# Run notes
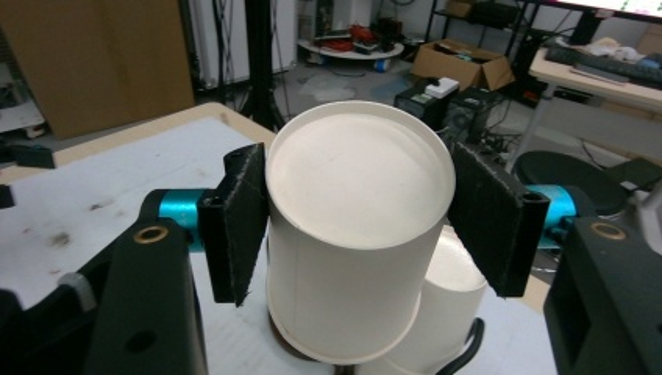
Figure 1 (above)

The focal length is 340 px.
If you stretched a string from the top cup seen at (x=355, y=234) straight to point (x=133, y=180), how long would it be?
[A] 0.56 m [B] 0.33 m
A
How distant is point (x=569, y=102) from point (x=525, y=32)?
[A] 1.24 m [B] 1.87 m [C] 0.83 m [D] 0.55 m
A
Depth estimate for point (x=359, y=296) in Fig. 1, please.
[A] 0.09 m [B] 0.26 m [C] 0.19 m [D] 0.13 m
A
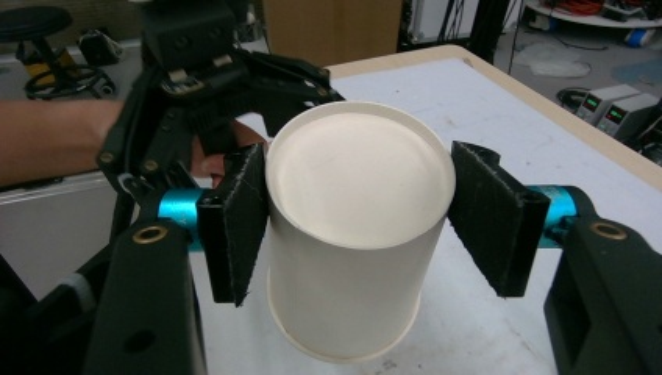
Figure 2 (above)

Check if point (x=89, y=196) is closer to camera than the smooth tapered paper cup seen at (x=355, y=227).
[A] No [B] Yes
A
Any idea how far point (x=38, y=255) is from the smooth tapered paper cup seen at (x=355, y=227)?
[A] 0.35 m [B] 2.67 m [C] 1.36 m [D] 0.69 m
C
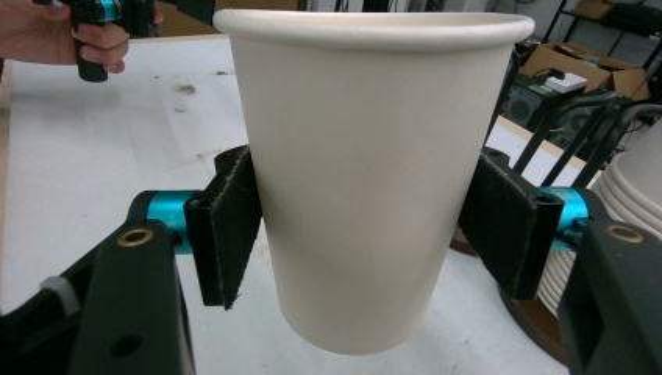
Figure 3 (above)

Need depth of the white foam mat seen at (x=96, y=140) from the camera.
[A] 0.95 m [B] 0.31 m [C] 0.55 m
B
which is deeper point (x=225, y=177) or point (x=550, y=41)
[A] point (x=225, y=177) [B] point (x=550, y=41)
B
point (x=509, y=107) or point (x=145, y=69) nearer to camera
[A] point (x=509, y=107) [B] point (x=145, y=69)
B
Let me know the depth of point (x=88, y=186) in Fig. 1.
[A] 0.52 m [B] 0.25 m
A
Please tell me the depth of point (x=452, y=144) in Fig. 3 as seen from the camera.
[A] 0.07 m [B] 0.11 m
A
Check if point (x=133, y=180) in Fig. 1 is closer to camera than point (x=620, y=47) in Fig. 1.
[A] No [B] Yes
B
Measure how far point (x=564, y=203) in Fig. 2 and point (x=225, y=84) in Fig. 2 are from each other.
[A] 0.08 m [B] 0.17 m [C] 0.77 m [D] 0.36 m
B
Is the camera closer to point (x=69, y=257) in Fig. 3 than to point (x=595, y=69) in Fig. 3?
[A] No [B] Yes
B
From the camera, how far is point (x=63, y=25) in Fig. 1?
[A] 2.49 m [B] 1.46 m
B
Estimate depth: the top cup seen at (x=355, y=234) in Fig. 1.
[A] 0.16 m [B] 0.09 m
B
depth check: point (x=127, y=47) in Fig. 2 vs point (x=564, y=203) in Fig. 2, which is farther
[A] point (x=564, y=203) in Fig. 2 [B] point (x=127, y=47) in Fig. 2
B
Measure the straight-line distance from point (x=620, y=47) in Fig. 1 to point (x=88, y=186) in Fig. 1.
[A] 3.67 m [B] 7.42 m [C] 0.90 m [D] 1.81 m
D
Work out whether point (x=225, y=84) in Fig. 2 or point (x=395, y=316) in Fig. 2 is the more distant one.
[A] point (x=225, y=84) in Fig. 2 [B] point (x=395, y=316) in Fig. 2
A
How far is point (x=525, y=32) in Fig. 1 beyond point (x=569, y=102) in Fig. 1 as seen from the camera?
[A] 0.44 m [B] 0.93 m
B
